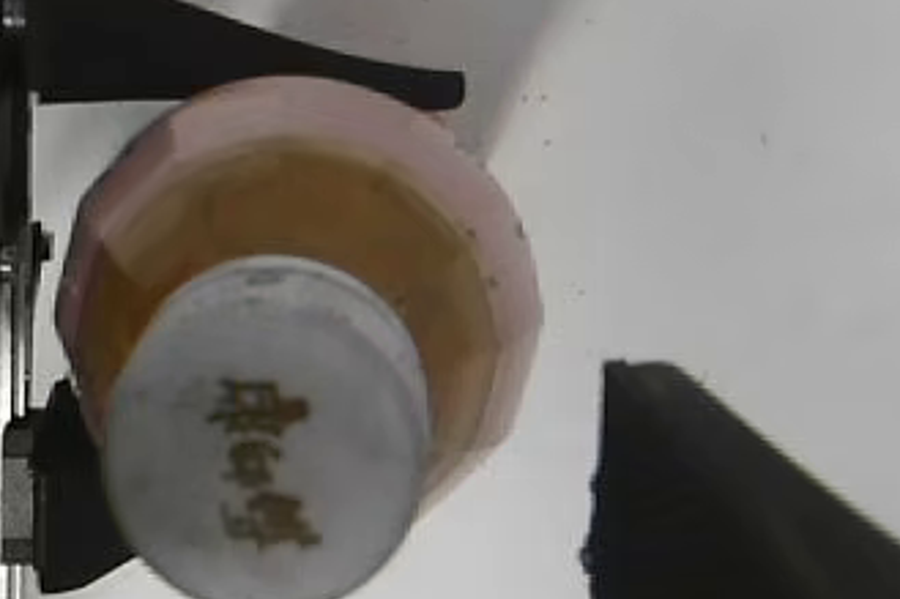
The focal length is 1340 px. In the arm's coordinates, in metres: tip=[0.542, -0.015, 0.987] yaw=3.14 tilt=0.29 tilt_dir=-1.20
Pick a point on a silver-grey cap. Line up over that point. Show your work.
Silver-grey cap: pixel (266, 469)
Spot straight below the gripper: (273, 470)
Offset right in the image ~ 0.001 m
Offset up in the image ~ 0.004 m
Image right, in the arm's axes = (cos(yaw), sin(yaw)) = (cos(3.14), sin(3.14)) = (-1.000, 0.002)
Image up, in the arm's axes = (-sin(yaw), cos(yaw)) = (-0.002, -1.000)
Move = offset right * image right + offset up * image up = 0.001 * (-1.000, 0.002) + 0.004 * (-0.002, -1.000) = (-0.001, -0.004) m
Goal = tip + move = (0.542, -0.015) + (-0.001, -0.004) = (0.541, -0.019) m
Distance to move = sqrt((-0.001)**2 + (-0.004)**2) = 0.004 m
Lined up to begin with (within 0.02 m)? 0.004 < 0.02, so yes
